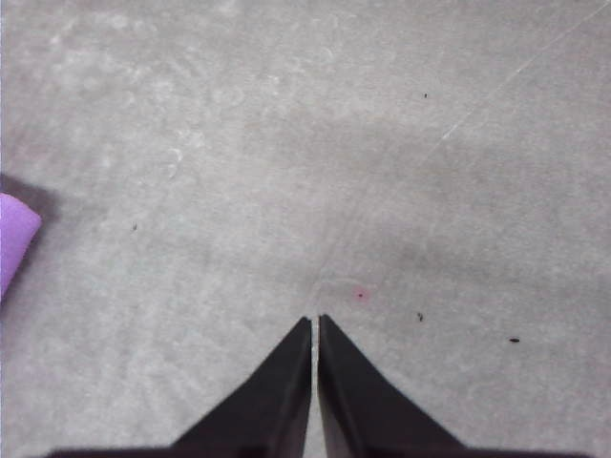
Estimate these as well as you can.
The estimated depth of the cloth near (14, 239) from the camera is twenty-seven centimetres.
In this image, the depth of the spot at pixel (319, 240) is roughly twenty-eight centimetres.
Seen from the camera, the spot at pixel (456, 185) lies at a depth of twenty-eight centimetres.
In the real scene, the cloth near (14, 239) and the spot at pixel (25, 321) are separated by five centimetres, point to point.
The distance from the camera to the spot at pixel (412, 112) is twenty-nine centimetres.
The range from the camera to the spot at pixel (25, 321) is twenty-eight centimetres.
